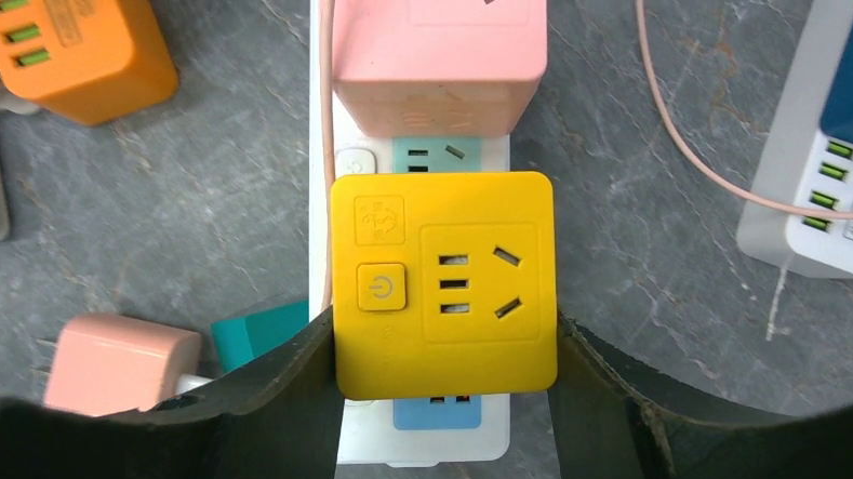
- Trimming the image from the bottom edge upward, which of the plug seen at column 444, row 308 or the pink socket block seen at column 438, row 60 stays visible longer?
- the pink socket block
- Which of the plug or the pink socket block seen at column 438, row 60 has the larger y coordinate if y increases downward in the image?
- the plug
